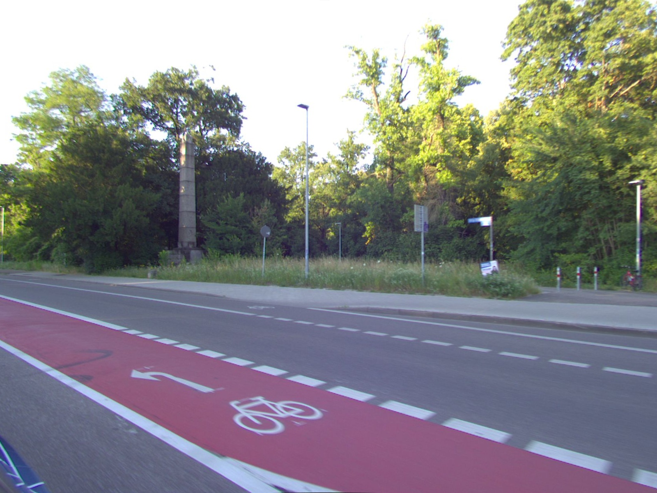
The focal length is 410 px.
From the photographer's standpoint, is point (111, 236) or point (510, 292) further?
point (111, 236)

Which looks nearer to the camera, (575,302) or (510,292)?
(575,302)

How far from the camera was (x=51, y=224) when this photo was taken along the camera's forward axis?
101 feet

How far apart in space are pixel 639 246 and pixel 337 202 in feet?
148

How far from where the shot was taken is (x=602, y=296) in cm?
1374

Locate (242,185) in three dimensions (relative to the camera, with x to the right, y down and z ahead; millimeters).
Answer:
(-7909, -5471, 37443)

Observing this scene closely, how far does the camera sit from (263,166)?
4047 cm

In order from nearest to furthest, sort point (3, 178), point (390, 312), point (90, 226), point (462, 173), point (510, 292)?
1. point (390, 312)
2. point (510, 292)
3. point (90, 226)
4. point (462, 173)
5. point (3, 178)

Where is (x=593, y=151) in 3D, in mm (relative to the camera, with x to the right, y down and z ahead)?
(12857, -4480, 19936)

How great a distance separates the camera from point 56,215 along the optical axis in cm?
2925

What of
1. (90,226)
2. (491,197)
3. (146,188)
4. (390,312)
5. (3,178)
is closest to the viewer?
(390,312)

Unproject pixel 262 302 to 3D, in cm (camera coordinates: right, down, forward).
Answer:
(-244, 200, 1516)

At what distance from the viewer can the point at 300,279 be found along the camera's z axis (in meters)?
19.7

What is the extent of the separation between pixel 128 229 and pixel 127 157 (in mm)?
6693

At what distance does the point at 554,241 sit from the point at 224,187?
26546mm

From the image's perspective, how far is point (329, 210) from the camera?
5947cm

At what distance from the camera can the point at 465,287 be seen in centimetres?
1484

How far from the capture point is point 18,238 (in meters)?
52.2

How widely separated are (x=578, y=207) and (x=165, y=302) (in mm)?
20901

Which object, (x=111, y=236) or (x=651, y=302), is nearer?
(x=651, y=302)

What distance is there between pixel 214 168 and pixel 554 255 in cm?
2845

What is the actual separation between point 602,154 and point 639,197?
2958 millimetres

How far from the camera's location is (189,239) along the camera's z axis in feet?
117
